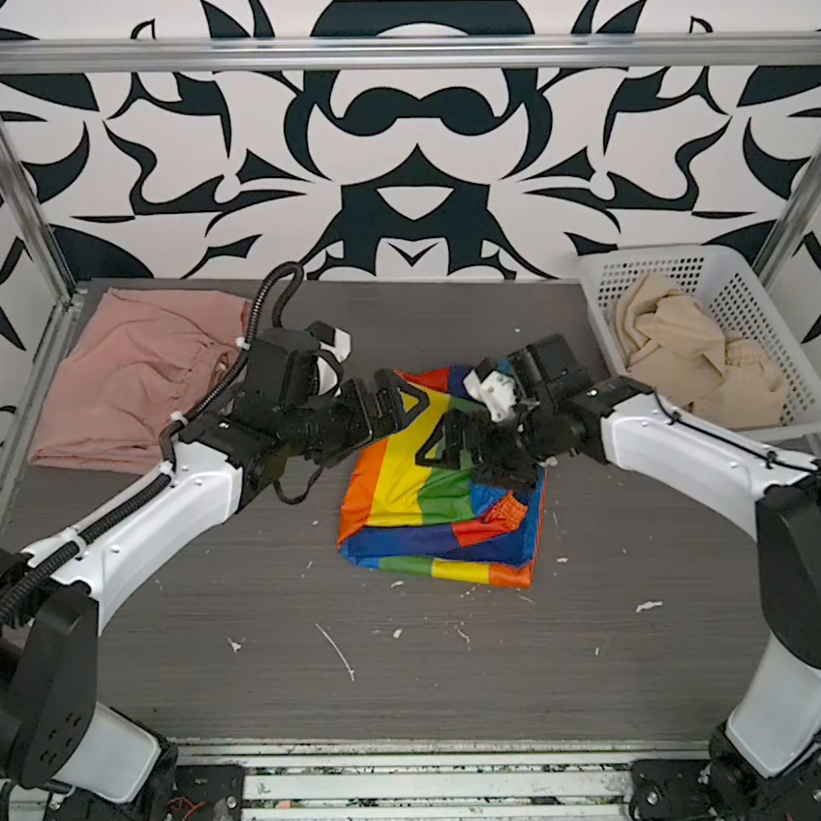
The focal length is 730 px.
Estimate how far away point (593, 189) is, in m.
1.163
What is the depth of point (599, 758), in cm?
78.8
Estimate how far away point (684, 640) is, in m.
0.866
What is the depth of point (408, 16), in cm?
95.1
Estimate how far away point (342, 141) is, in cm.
109.2
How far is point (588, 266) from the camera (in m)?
1.154
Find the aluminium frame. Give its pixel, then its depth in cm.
(552, 805), 76.5 cm
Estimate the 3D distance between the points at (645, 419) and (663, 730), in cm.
40.0
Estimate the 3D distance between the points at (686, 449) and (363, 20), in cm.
67.5
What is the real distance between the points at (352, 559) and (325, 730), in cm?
19.8
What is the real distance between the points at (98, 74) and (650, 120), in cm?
78.3
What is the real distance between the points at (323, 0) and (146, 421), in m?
0.606
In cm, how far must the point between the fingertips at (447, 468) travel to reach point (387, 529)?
10.7
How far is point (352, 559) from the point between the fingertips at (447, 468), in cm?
16.7
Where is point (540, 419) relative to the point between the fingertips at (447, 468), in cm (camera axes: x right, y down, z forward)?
8.8, -7.0, -12.5
